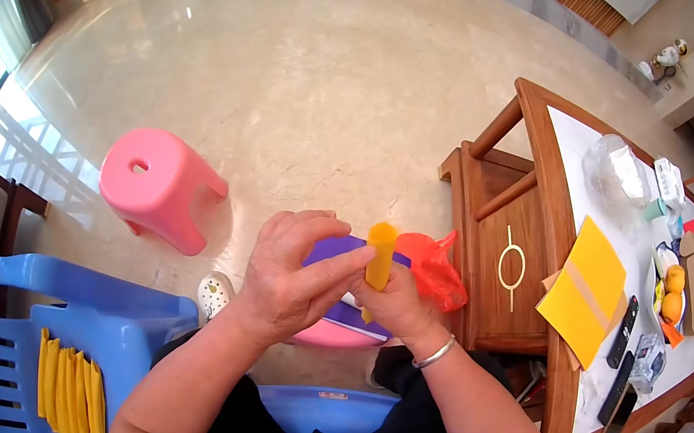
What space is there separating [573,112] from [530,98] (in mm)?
170

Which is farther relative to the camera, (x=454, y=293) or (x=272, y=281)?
(x=454, y=293)

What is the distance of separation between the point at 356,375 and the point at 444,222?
57.9 centimetres

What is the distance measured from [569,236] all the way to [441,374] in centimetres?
36.2

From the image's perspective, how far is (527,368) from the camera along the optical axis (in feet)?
2.160

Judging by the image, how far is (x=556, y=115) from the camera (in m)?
0.562

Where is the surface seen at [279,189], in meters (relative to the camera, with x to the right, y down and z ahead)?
(-0.231, -0.095, 1.015)

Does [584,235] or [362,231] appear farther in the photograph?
[362,231]

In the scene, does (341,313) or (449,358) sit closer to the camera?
(449,358)

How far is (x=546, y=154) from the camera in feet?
1.667

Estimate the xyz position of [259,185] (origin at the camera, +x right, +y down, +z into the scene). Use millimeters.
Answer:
(-306, -110, 1022)

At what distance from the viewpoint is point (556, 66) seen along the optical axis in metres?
1.404

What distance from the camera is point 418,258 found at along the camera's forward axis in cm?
78.4

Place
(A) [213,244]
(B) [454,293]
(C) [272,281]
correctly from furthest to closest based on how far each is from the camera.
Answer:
(A) [213,244], (B) [454,293], (C) [272,281]

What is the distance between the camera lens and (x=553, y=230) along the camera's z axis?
453 millimetres

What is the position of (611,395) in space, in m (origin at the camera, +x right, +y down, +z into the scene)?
(0.523, 0.343, 0.342)

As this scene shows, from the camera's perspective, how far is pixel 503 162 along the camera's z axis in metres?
0.846

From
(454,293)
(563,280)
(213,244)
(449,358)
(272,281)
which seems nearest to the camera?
(272,281)

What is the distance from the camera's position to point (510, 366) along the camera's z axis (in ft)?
2.155

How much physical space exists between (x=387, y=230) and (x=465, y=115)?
1137 millimetres

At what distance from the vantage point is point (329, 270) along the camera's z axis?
25.5 centimetres

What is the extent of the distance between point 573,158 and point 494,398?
1.803 ft

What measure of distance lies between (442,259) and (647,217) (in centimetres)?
57.9
